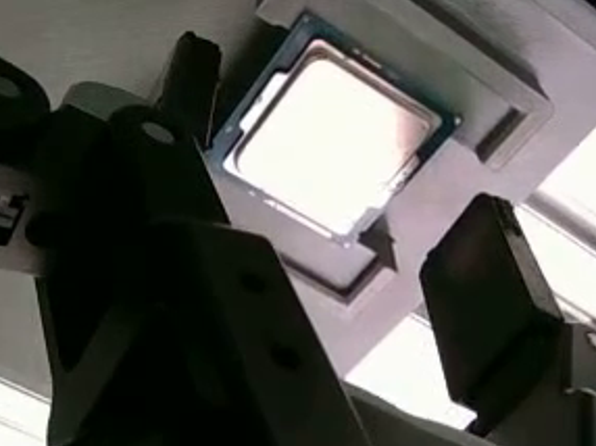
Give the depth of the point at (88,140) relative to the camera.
Approx. 11.2 centimetres.

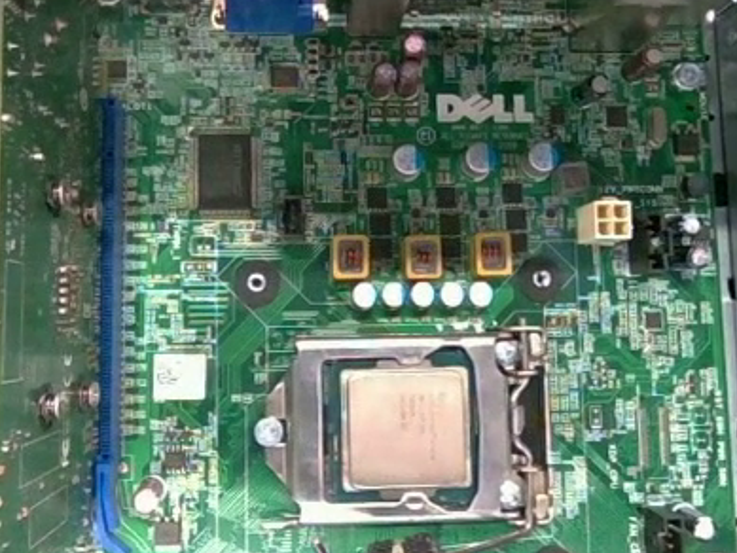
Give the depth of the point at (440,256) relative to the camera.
Approx. 19.1 centimetres.

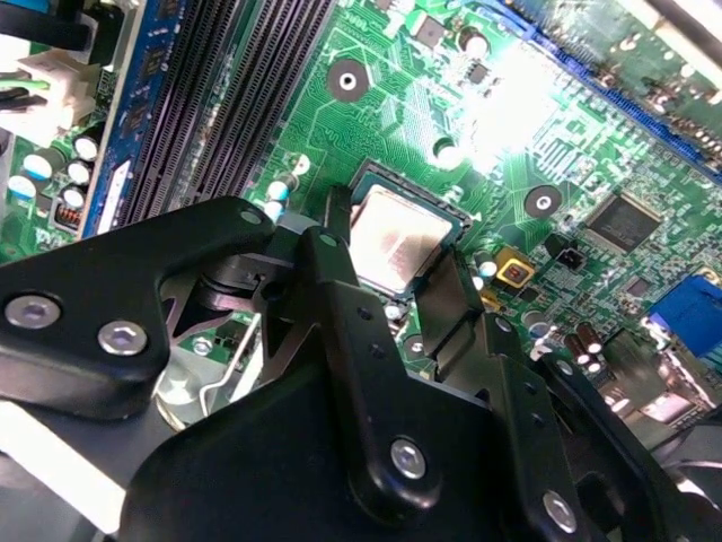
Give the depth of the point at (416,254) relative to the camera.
Approx. 15.2 centimetres.

